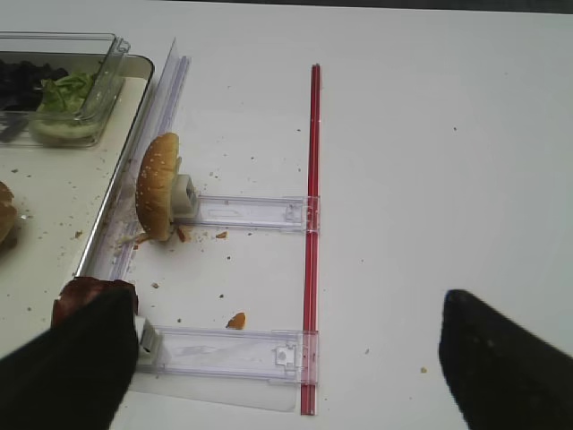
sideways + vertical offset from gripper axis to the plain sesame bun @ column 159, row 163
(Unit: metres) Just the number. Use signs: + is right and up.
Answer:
[-0.100, -0.024]
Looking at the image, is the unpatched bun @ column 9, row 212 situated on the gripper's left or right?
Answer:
left
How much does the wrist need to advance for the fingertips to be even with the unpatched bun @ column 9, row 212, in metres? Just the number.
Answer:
0.240
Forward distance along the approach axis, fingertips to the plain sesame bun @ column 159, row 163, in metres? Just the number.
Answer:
0.232
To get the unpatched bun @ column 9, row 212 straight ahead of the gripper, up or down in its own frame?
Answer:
down
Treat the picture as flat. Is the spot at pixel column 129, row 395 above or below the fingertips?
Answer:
below
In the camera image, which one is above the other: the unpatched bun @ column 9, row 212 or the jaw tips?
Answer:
the unpatched bun @ column 9, row 212
